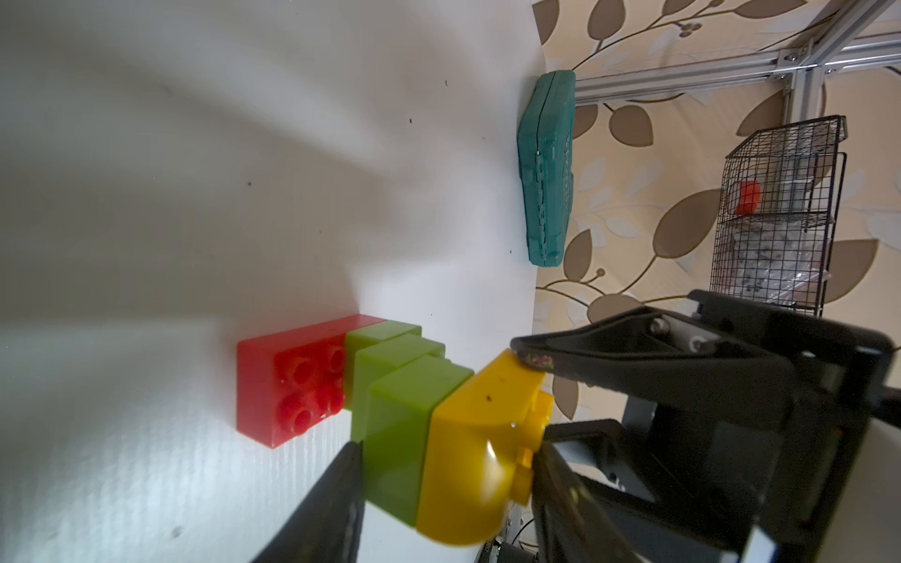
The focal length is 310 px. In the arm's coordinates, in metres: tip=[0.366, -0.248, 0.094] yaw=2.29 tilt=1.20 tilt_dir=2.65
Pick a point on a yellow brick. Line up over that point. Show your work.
Yellow brick: pixel (478, 448)
Going straight down, the gripper lands at: (449, 458)
Error right in the image: about -0.014 m, ignoring height (the point only appears right of the landing spot because of the viewpoint)
Error up in the image: about 0.015 m
Image right, in the arm's axes = (cos(yaw), sin(yaw)) = (cos(2.29), sin(2.29)) = (-0.659, 0.752)
Image up, in the arm's axes = (-sin(yaw), cos(yaw)) = (-0.752, -0.659)
Move = error right * image right + error up * image up = -0.014 * (-0.659, 0.752) + 0.015 * (-0.752, -0.659) = (-0.002, -0.020) m
Goal = tip + move = (0.366, -0.248) + (-0.002, -0.020) = (0.364, -0.268) m
Length of the move = sqrt((-0.002)^2 + (-0.020)^2) = 0.02010 m
Lined up to begin with (within 0.02 m)? 0.02010 >= 0.02, so no
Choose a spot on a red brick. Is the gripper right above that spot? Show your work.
Red brick: pixel (292, 380)
Going straight down, the gripper lands at: (449, 458)
Error right in the image: about -0.008 m
Error up in the image: about 0.016 m
Image right, in the arm's axes = (cos(yaw), sin(yaw)) = (cos(2.29), sin(2.29)) = (-0.659, 0.752)
Image up, in the arm's axes = (-sin(yaw), cos(yaw)) = (-0.752, -0.659)
Move = error right * image right + error up * image up = -0.008 * (-0.659, 0.752) + 0.016 * (-0.752, -0.659) = (-0.007, -0.017) m
Goal = tip + move = (0.366, -0.248) + (-0.007, -0.017) = (0.359, -0.265) m
Length of the move = sqrt((-0.007)^2 + (-0.017)^2) = 0.018 m
Lined up (within 0.02 m)? 0.018 < 0.02, so yes
